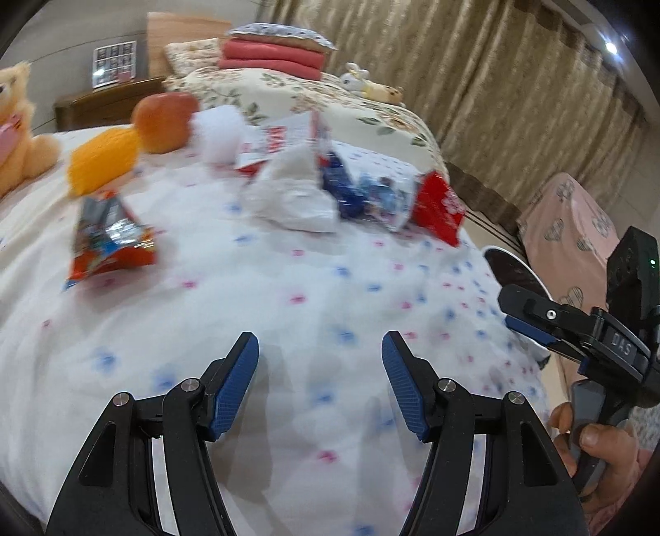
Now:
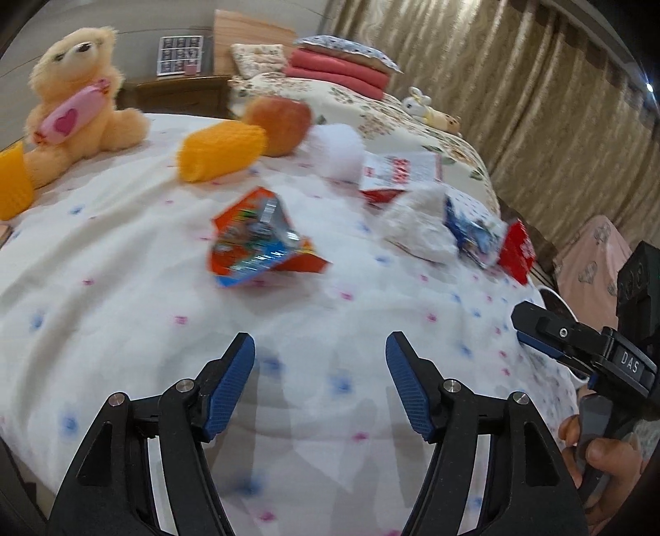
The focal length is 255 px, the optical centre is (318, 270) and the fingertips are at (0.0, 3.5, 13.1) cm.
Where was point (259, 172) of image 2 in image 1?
[143, 171]
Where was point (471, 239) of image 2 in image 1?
[374, 200]
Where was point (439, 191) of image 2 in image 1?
[304, 149]
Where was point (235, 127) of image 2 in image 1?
[110, 134]
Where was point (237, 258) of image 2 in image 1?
[89, 262]
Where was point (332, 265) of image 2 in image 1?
[181, 254]
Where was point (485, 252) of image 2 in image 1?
[393, 213]
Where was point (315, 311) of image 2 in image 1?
[150, 303]
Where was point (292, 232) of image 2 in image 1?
[136, 227]
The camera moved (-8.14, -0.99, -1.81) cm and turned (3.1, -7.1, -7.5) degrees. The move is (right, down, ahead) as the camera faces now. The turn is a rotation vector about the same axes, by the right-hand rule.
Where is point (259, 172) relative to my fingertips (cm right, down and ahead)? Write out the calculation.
Match in image 1: (143, 171)
Lens distortion: too large to triangulate
Estimated depth ≈ 25.6 cm
Right of the camera ≈ -6.3 cm
Down from the camera ≈ -10.7 cm
From the fingertips = (right, down, depth) - fingertips = (-6.3, -10.7, 25.6) - (0.0, 3.5, 13.1) = (-6.3, -14.2, 12.5) cm
Is that point where the fingertips would close? no
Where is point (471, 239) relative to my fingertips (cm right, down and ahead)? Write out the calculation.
Match in image 1: (374, 200)
Lens distortion: too large to triangulate
Estimated depth ≈ 24.5 cm
Right of the camera ≈ 17.1 cm
Down from the camera ≈ -3.5 cm
From the fingertips = (right, down, depth) - fingertips = (17.1, -3.5, 24.5) - (0.0, 3.5, 13.1) = (17.1, -7.0, 11.4) cm
Is that point where the fingertips would close? no
